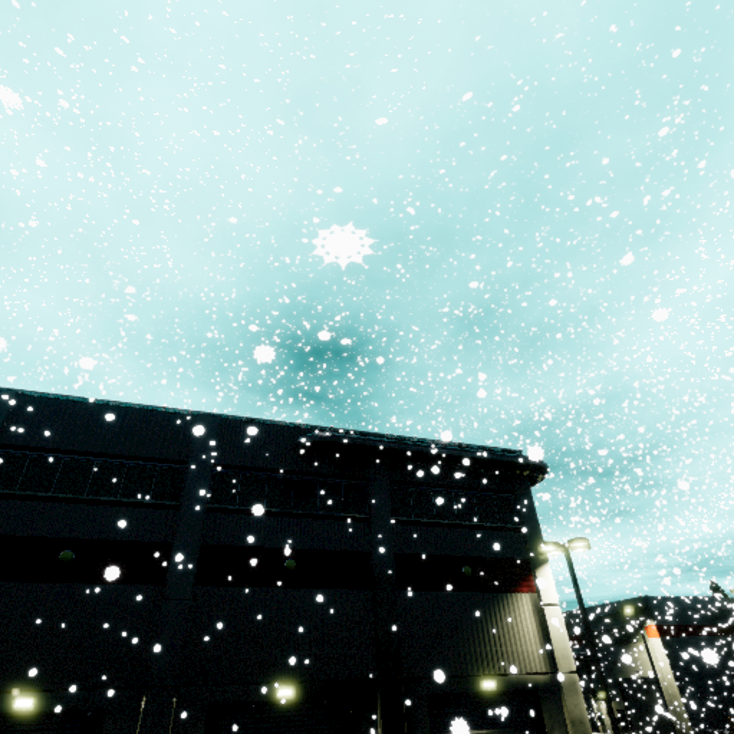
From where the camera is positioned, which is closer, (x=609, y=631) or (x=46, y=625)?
(x=46, y=625)

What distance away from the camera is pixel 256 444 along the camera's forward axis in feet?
68.2

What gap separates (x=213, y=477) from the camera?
19472 mm

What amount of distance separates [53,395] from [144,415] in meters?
3.57

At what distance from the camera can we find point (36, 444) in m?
17.7

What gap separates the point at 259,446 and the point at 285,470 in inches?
63.8

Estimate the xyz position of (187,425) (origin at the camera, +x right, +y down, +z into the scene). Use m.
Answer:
(-7.98, 2.73, 20.19)

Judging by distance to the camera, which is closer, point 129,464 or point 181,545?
point 181,545

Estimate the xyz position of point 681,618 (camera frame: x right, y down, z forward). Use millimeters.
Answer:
(30480, 24728, 45856)

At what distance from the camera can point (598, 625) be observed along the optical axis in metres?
50.3

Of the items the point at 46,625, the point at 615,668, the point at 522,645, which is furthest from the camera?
the point at 615,668

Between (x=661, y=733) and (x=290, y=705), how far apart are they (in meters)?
44.8

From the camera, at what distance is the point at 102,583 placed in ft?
52.8

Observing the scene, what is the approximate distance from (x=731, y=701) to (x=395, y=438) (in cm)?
4556

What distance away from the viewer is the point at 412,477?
22.6 m

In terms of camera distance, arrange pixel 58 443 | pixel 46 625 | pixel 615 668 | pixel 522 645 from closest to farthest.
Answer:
pixel 46 625
pixel 58 443
pixel 522 645
pixel 615 668

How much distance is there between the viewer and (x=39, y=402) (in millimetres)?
18618

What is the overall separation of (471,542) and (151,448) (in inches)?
588

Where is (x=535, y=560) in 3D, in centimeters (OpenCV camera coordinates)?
(789, 930, 2208)

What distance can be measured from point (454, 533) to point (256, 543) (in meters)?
9.13

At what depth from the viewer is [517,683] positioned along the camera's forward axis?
19.0 meters

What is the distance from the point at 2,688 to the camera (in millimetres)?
13843

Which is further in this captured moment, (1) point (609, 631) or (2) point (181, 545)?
(1) point (609, 631)
